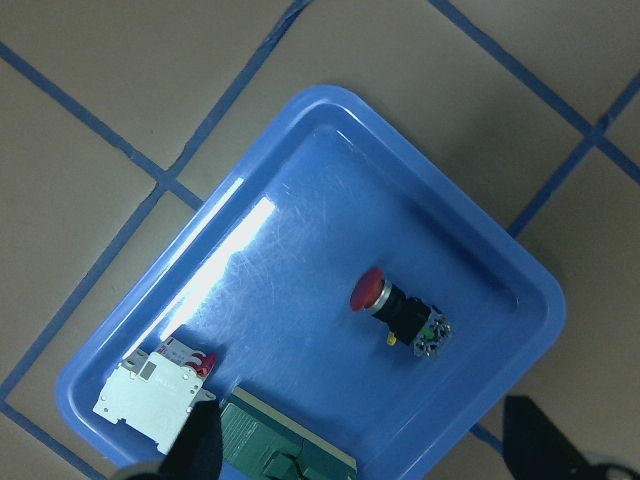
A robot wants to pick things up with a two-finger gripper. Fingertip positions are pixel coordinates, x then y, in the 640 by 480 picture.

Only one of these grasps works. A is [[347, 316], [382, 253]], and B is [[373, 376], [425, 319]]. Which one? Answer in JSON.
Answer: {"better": "A", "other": "finger_hits_object"}

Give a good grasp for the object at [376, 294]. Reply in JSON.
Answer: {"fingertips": [[372, 344], [419, 281]]}

